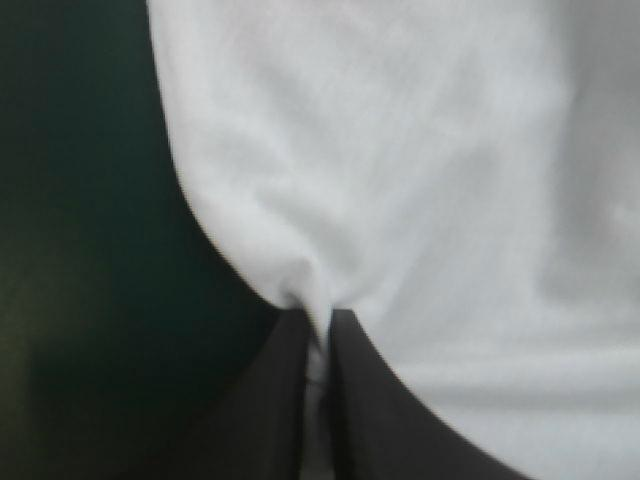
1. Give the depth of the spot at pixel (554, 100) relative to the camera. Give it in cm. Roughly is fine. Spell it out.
thirteen centimetres
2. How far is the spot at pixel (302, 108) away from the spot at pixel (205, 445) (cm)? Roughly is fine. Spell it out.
eight centimetres
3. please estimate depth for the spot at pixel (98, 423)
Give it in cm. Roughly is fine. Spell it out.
eleven centimetres
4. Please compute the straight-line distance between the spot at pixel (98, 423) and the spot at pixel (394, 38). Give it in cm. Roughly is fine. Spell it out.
eleven centimetres
